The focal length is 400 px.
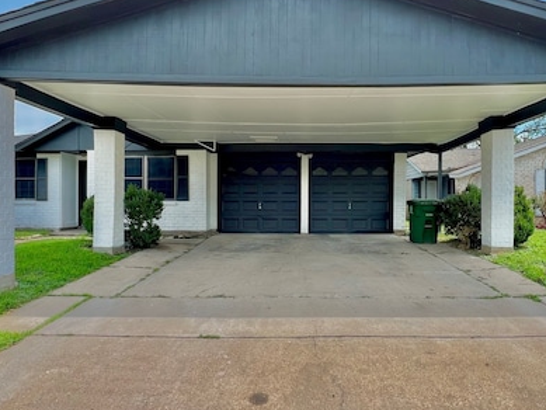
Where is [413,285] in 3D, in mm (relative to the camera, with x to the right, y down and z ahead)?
(2333, 1335, 6552)

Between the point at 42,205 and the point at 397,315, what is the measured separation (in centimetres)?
1406

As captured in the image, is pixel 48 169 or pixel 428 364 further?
pixel 48 169

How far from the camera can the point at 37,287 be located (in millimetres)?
6341

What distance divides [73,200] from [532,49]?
15253mm

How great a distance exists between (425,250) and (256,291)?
5.79 metres

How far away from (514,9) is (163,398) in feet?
20.1

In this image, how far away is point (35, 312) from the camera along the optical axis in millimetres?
5276

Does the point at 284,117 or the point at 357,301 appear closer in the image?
the point at 357,301

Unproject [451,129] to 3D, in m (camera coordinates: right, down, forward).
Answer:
(4.80, -2.01, 10.59)

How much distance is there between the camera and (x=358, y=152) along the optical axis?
13.8 metres

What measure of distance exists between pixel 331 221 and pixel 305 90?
27.1 feet

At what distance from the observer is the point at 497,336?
14.1 feet

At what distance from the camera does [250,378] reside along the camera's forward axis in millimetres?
3457

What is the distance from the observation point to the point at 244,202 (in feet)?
47.6

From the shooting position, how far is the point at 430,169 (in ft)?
85.4

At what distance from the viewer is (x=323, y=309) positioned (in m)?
5.30

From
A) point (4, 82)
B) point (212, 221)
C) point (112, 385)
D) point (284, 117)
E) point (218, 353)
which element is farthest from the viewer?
point (212, 221)

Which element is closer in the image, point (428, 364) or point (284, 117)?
point (428, 364)

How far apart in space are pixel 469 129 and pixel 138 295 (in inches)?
363

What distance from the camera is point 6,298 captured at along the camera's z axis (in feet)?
18.4

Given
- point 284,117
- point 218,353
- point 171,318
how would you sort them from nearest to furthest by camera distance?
point 218,353
point 171,318
point 284,117

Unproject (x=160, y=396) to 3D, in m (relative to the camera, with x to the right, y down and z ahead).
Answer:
(-0.88, 1.51, 3.20)
